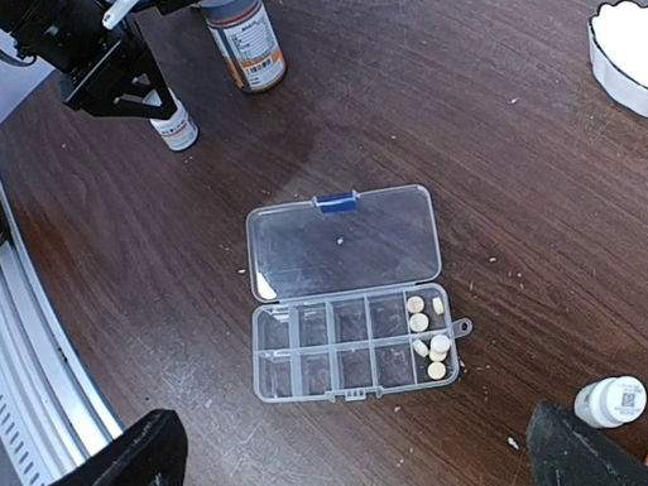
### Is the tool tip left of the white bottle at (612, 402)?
yes

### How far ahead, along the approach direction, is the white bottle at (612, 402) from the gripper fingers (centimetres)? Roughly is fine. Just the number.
6

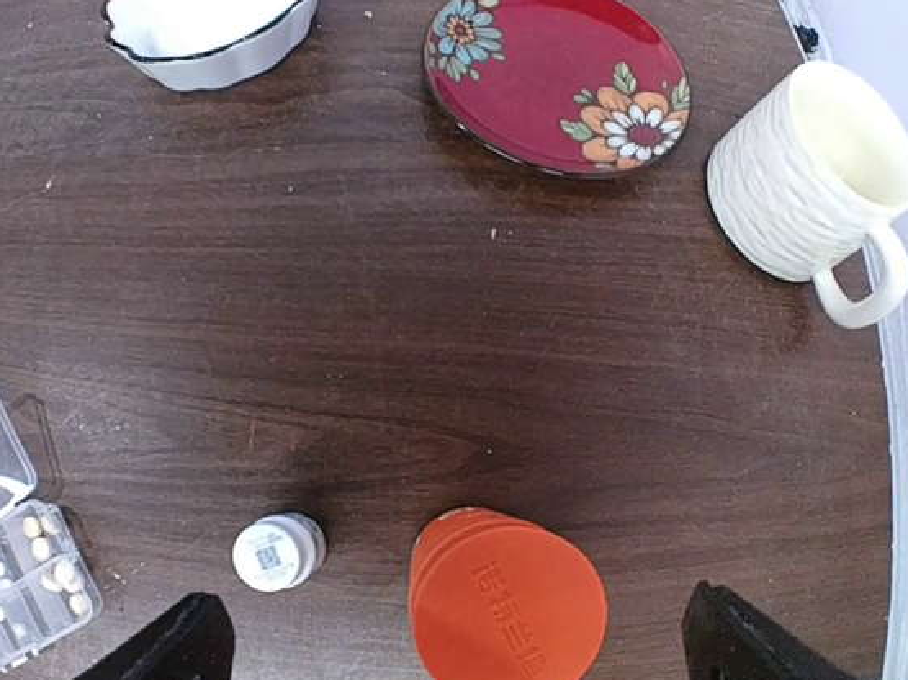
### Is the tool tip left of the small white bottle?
no

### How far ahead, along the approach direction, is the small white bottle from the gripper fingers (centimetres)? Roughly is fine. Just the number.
7

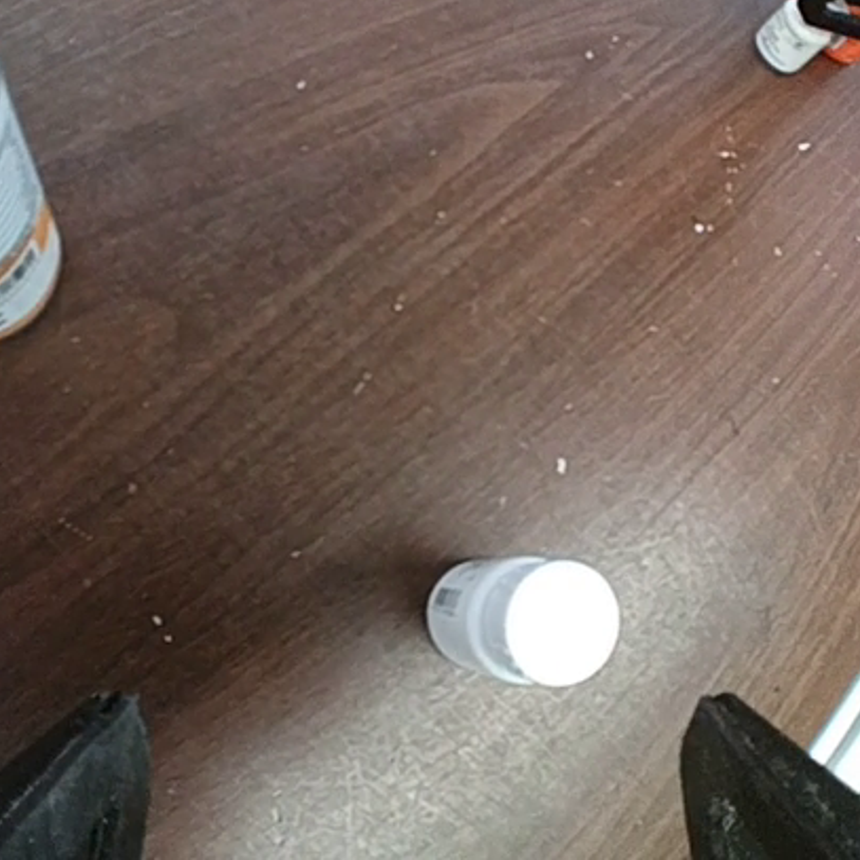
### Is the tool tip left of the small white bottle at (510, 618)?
yes

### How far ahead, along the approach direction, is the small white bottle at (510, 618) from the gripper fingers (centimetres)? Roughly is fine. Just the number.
5

